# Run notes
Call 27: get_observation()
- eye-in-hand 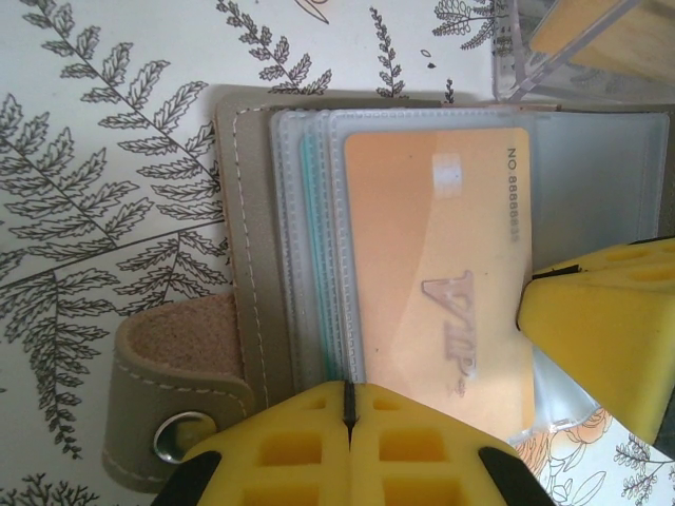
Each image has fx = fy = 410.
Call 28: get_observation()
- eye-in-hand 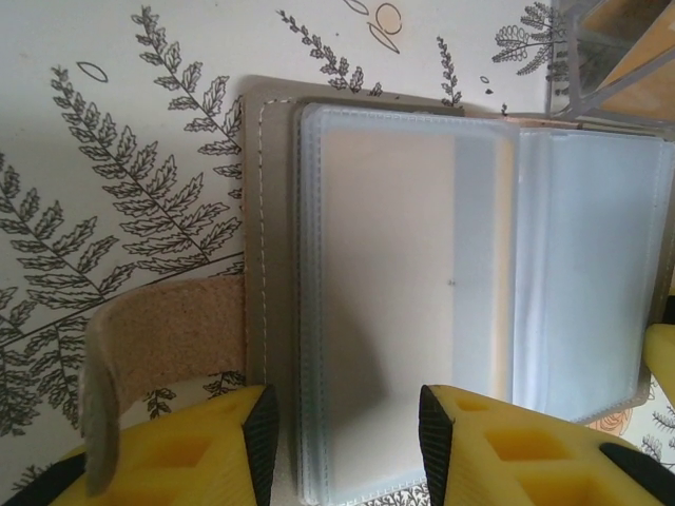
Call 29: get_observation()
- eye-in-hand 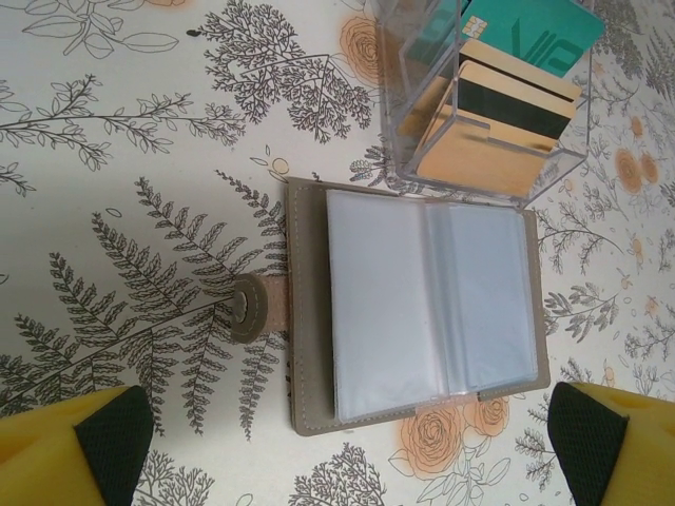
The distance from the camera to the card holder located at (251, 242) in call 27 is 3.4 in.
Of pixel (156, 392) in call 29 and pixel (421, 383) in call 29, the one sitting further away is pixel (421, 383) in call 29.
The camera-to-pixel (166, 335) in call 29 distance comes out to 5.6 in.
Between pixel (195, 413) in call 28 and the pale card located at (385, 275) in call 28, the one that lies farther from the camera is the pale card located at (385, 275) in call 28.
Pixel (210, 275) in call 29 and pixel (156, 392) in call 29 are 1.7 in apart.
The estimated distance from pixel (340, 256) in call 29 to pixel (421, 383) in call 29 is 2.7 in.
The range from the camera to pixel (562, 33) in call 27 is 4.4 in.
